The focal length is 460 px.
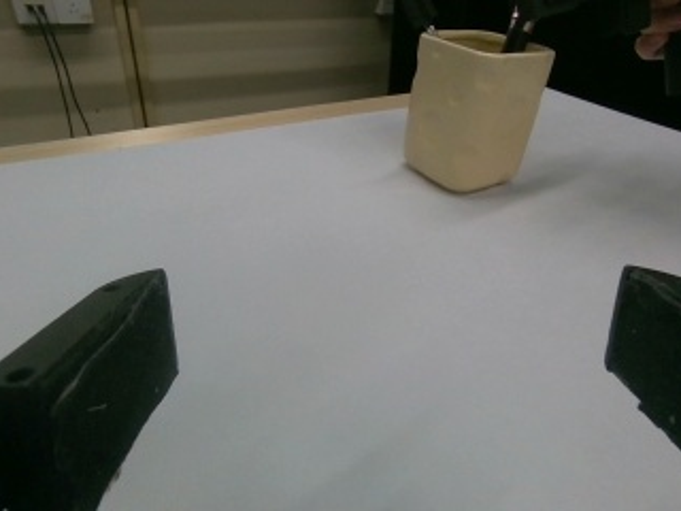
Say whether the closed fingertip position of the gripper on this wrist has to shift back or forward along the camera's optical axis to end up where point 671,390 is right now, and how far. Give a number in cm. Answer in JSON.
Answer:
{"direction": "back", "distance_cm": 3.6}

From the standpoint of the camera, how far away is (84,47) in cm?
125.6

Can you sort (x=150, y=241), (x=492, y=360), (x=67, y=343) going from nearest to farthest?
(x=67, y=343)
(x=492, y=360)
(x=150, y=241)

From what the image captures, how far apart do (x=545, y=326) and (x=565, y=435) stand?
0.230ft

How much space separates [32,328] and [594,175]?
455 mm

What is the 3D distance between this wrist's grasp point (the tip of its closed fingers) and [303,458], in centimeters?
10.2

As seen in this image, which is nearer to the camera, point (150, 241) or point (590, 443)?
point (590, 443)

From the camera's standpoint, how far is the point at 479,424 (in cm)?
19.8

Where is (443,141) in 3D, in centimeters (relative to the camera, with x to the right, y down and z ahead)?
(8.0, -8.8, 35.8)

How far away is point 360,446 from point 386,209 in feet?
0.65

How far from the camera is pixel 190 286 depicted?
260 millimetres

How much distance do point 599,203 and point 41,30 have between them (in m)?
1.37

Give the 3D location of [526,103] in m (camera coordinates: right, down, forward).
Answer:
(0.141, -0.115, 0.346)

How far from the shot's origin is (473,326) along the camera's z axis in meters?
0.25

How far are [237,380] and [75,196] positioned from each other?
20.9 centimetres

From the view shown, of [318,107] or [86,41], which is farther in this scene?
[86,41]

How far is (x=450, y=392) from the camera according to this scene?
0.694 ft

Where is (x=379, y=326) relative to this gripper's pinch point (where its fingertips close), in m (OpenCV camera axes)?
(0.010, 0.030, 0.131)

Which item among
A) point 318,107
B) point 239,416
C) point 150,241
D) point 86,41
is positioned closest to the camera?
point 239,416

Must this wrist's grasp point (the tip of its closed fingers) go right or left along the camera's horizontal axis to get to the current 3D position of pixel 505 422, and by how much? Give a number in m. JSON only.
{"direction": "right", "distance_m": 0.061}

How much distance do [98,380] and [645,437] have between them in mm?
223

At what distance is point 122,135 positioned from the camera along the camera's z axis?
1.559 ft

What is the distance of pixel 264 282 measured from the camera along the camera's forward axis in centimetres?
26.8

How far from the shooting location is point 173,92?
1.46m

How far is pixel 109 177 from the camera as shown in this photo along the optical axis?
0.35 metres

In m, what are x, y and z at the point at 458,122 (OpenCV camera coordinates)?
(0.088, -0.099, 0.342)

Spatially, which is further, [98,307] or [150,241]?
[150,241]
